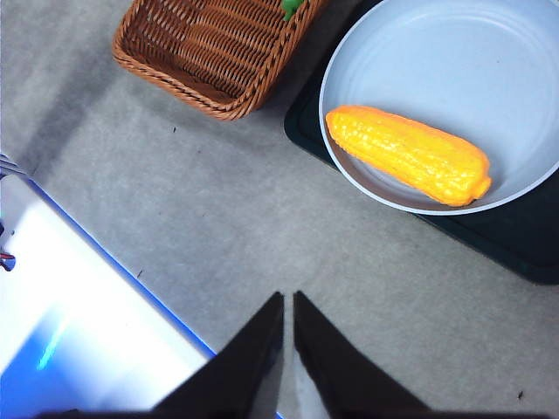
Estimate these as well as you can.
- The length of the corn is what? Answer in a sentence.
- At its longest, the corn measures roughly 13.6 cm.
- Distance from camera: which is greater, the corn or the brown wicker basket? Answer in a sentence.
- As for the corn and the brown wicker basket, the farther away is the brown wicker basket.
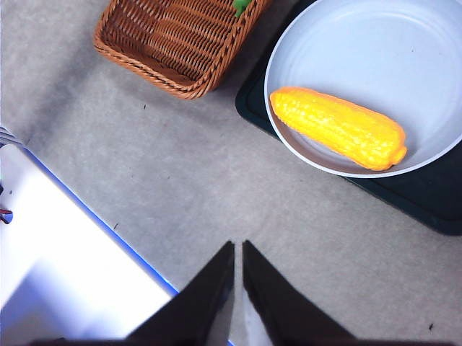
- Distance from camera: which is greater, the flat black tray or the brown wicker basket? Answer in a sentence.
- As for the flat black tray and the brown wicker basket, the farther away is the brown wicker basket.
